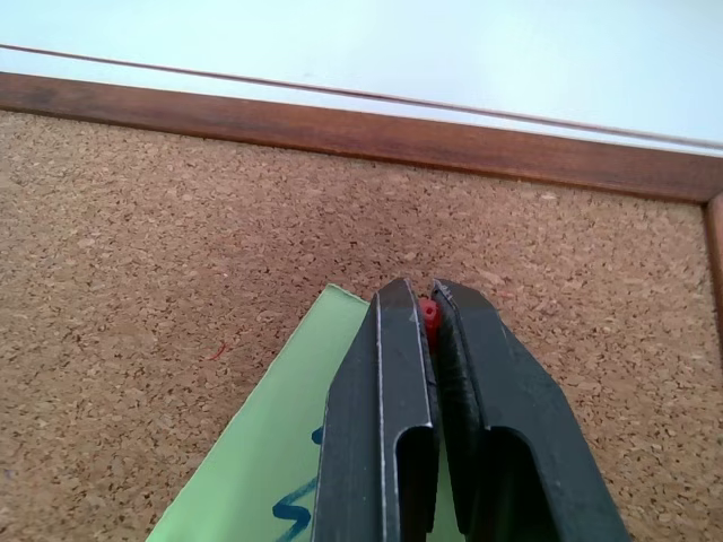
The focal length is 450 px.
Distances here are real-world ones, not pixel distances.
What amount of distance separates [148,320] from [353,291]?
5.2 cm

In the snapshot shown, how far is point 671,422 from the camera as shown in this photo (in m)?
0.089

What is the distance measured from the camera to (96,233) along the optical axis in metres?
0.127

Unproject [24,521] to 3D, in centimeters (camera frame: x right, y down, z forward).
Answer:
(-6.7, 5.1, 8.9)

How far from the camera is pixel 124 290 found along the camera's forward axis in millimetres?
116

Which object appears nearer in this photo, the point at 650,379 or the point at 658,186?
the point at 650,379

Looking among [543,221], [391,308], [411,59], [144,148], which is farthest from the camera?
[411,59]

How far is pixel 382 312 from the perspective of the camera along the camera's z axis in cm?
8.3

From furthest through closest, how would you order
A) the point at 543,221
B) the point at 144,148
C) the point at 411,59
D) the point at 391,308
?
1. the point at 411,59
2. the point at 144,148
3. the point at 543,221
4. the point at 391,308

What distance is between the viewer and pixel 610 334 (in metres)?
0.100

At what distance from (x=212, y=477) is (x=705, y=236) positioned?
0.428ft

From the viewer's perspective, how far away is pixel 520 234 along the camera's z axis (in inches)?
4.58

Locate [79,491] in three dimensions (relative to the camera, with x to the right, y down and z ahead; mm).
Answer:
(-57, 46, 91)

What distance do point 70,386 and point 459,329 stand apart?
3.55 inches

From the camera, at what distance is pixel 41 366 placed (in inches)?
4.17

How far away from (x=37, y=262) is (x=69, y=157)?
0.042m

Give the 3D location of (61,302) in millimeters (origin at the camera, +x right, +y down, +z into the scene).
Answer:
(-77, 8, 115)

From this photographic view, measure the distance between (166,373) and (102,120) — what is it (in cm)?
9.9

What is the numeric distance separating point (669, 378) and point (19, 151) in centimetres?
19.8

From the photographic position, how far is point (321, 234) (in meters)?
0.121

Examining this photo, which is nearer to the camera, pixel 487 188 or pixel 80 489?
pixel 80 489

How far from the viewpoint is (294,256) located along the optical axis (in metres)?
0.118

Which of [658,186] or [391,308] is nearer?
[391,308]
